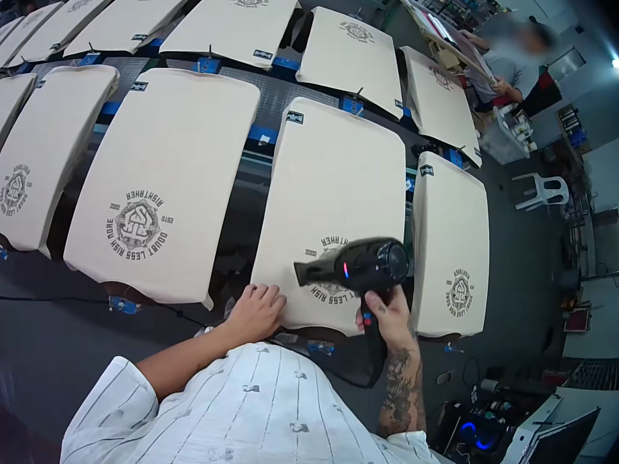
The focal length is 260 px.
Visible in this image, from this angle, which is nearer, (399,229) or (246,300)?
(246,300)

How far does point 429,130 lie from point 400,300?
80.1cm

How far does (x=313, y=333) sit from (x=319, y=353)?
63 millimetres

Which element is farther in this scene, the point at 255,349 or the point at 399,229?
the point at 399,229

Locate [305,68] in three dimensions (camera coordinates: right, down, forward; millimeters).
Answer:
(0, -564, 750)

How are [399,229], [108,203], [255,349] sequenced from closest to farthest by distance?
[255,349] → [108,203] → [399,229]

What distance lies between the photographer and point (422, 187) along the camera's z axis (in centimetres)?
82.8

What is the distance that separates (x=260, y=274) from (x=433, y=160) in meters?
0.723

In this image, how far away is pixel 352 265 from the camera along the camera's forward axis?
44.0 centimetres

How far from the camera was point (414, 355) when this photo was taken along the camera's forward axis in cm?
35.1

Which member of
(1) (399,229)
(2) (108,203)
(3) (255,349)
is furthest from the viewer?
(1) (399,229)

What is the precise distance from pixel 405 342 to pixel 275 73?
2.908 feet

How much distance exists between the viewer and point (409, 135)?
1802mm

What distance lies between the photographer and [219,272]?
0.780m

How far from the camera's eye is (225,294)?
0.707 m

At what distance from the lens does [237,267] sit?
803mm

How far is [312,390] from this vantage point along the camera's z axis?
324 millimetres

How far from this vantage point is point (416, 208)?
84.7 centimetres

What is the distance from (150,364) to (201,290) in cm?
21.8

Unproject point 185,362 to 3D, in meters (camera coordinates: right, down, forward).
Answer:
(-0.215, 0.233, 0.370)

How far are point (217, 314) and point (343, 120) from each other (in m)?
0.706

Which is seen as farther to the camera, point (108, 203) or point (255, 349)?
point (108, 203)

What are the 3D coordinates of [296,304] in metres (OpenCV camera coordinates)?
(-0.030, 0.176, 0.602)
